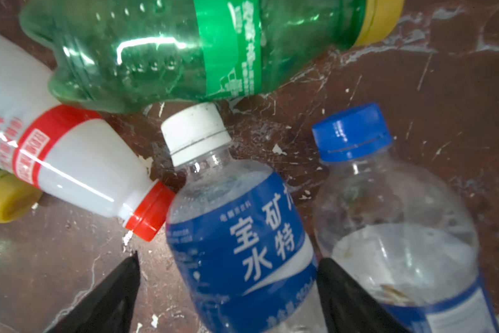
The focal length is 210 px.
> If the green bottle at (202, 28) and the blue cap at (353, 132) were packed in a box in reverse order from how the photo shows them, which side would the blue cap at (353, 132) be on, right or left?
Left.
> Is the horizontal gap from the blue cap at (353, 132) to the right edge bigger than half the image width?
No.
